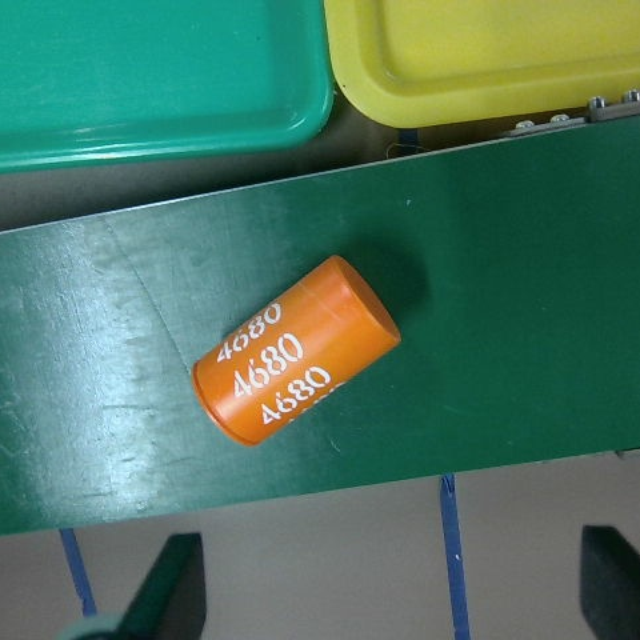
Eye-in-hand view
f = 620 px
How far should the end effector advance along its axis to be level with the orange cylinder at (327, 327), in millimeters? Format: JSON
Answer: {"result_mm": 88}
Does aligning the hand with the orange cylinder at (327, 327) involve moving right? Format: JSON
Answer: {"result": false}
